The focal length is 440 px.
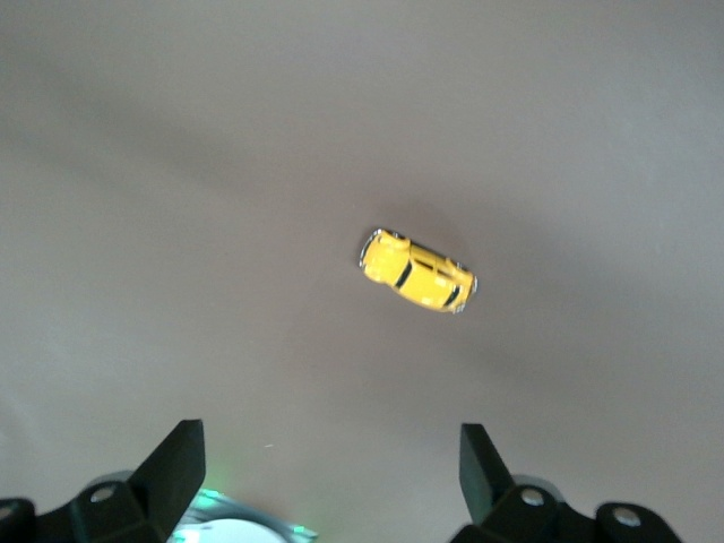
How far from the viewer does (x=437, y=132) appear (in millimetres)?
365

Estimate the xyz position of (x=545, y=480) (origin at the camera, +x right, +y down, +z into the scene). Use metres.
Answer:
(0.218, 0.250, 0.523)

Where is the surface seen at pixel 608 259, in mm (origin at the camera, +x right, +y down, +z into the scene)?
(224, -13, 401)

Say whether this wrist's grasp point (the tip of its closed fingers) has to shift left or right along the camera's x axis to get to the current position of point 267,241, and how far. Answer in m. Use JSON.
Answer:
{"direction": "left", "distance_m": 0.082}

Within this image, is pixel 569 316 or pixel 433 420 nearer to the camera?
pixel 569 316

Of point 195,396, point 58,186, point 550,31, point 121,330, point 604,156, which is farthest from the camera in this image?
point 195,396

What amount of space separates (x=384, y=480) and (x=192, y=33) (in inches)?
20.38

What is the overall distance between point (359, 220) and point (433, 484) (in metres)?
0.353

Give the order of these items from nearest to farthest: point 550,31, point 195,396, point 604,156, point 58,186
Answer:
point 550,31 → point 604,156 → point 58,186 → point 195,396

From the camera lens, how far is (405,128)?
366 mm

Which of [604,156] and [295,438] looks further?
[295,438]

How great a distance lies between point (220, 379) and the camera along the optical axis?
1.627 feet

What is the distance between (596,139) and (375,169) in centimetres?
18.5

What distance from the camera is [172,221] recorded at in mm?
416

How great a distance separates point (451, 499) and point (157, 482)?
1.703ft

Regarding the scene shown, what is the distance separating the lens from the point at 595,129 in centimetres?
35.5

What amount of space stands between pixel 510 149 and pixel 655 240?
15.9cm

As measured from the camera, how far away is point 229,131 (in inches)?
14.82

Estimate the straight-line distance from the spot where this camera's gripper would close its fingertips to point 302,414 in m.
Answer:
0.365

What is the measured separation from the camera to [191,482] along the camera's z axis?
0.459 ft

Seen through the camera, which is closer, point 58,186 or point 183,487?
point 183,487

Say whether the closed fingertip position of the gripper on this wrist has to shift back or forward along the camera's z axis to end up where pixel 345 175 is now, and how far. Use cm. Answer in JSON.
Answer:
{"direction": "forward", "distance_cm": 22.3}

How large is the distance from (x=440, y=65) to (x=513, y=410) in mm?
360

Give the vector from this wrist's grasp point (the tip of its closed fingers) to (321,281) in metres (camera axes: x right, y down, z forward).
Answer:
(-0.032, -0.052, 0.269)

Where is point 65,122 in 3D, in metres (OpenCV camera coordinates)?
(-0.265, -0.133, 0.383)

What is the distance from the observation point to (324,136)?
373mm

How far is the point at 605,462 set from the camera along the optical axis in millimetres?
505
